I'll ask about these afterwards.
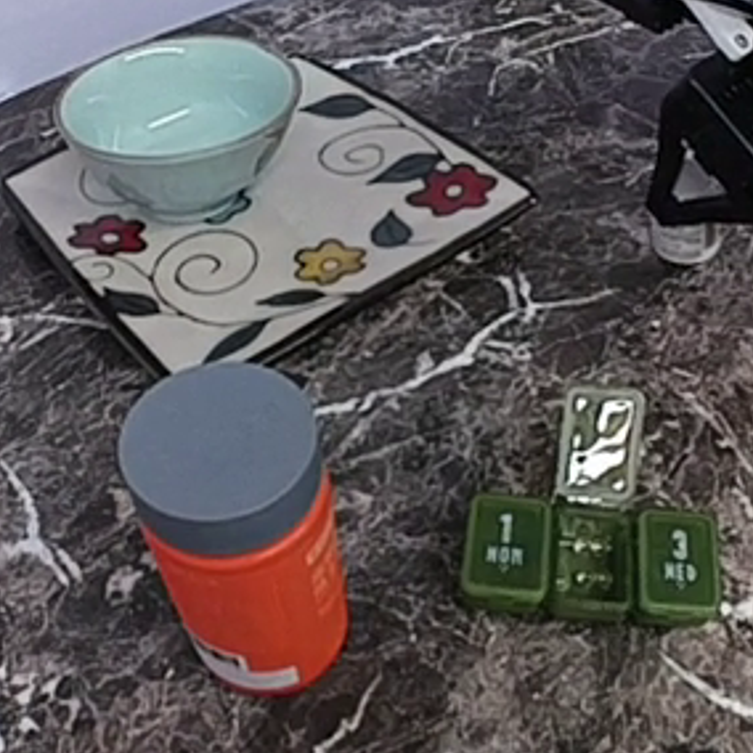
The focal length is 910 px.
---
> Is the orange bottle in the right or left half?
left
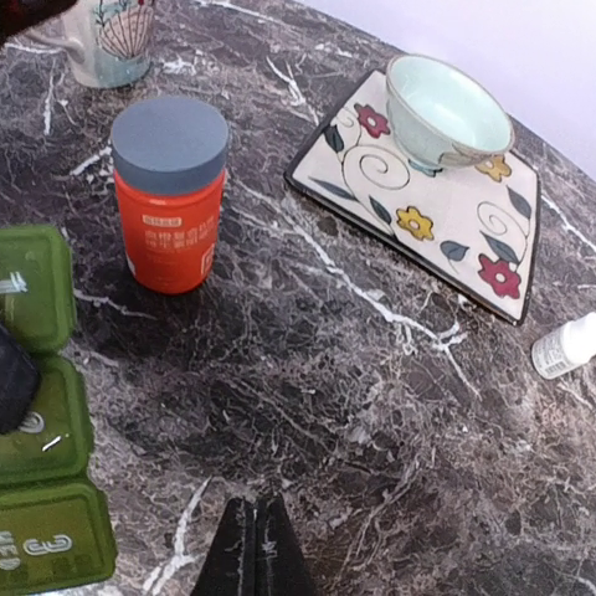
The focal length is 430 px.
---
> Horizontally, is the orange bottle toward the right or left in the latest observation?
left
